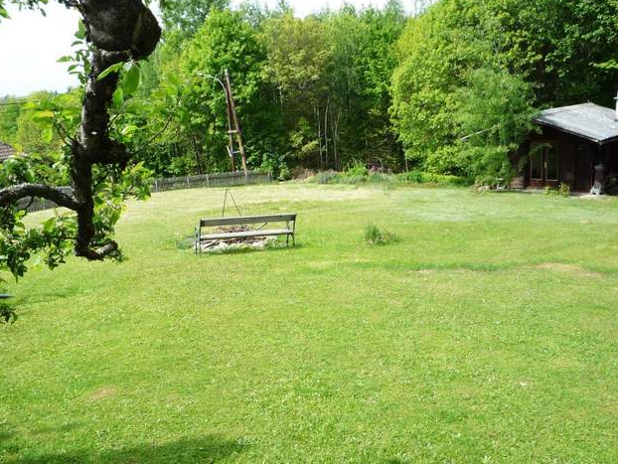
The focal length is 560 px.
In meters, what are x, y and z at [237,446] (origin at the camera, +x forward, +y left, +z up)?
(6.36, 0.82, -2.48)

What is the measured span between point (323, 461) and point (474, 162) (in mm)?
30117

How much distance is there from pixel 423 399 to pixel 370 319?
347 centimetres

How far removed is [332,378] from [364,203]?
22.5 meters

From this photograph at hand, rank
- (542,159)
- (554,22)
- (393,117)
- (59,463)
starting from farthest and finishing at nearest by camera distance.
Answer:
1. (393,117)
2. (554,22)
3. (542,159)
4. (59,463)

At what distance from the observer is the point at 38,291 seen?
13.9 m

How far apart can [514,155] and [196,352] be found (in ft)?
98.8

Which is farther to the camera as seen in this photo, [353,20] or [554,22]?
[353,20]

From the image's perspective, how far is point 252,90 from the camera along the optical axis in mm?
51731

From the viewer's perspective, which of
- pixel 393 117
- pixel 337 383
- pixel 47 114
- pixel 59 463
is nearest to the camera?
pixel 47 114

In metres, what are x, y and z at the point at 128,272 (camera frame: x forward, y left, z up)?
(15.47, 4.86, -1.13)

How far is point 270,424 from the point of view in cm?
684

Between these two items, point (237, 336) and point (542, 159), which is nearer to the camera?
point (237, 336)

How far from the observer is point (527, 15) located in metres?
41.5

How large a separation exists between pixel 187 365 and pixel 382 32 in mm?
56126

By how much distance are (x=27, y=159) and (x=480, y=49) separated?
36679mm

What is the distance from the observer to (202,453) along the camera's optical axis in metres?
6.25

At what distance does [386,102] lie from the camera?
2197 inches

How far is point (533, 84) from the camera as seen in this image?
32.8 metres

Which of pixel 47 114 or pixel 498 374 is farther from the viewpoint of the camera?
pixel 498 374

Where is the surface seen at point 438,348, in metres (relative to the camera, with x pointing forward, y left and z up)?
(9.12, -2.16, -1.93)

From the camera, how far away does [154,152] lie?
12.6 ft

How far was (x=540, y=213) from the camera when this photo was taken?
2417 centimetres
